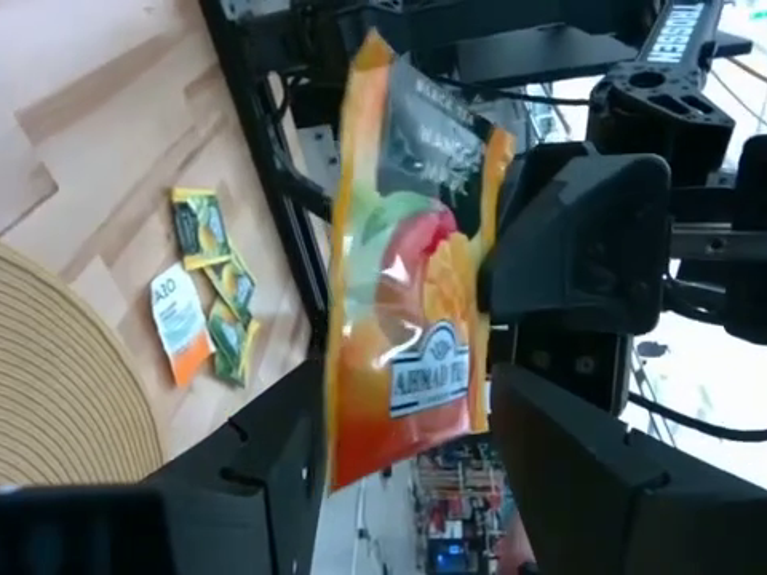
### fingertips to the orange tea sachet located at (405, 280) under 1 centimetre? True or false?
false

